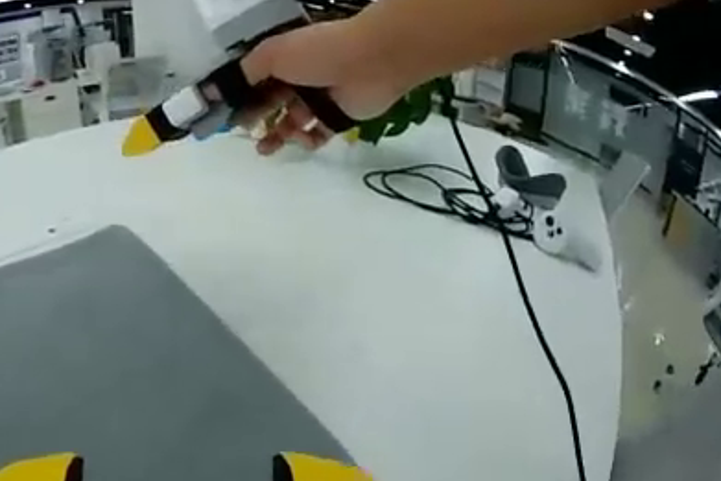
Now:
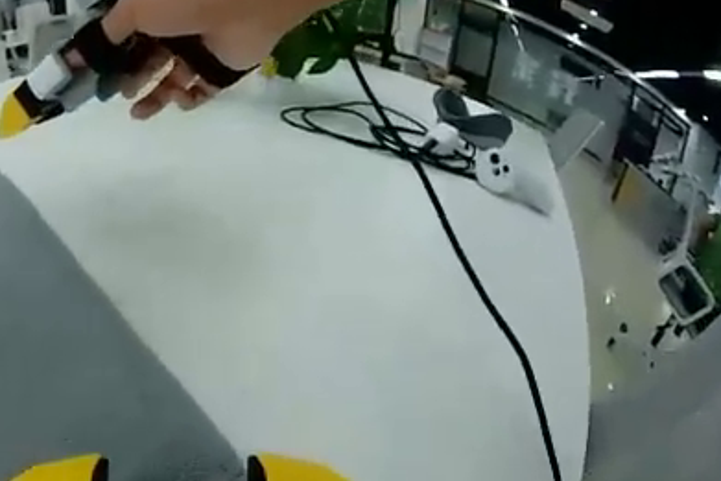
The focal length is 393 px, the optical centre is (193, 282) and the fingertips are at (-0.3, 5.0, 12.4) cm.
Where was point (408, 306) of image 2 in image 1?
[478, 359]
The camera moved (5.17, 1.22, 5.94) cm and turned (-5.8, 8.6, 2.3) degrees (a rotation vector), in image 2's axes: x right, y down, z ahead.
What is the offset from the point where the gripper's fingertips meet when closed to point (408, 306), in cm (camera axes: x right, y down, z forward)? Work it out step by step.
In image 1: (478, 359)
Lens distortion: too large to triangulate
Estimated depth ≈ 22.6 cm
Right of the camera ≈ 13.9 cm
Down from the camera ≈ 1.6 cm
From the fingertips = (right, down, depth) - fingertips = (13.9, 1.6, 22.6) - (-0.3, 5.0, 12.4) = (14.2, -3.4, 10.2) cm
Between the fingers? no
